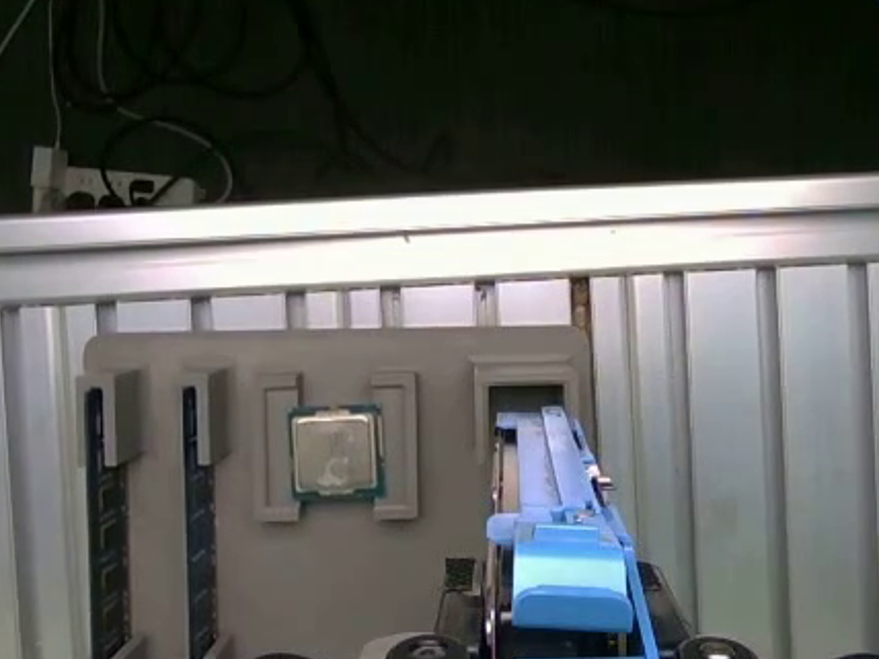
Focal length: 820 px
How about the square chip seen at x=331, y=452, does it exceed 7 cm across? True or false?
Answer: False
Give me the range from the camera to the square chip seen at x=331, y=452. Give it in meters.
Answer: ~0.322 m
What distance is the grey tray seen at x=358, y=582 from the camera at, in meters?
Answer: ~0.333 m
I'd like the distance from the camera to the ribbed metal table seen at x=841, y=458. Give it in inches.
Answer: ~13.8 in
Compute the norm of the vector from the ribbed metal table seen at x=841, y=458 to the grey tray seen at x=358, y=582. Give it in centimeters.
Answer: ~21.2 cm
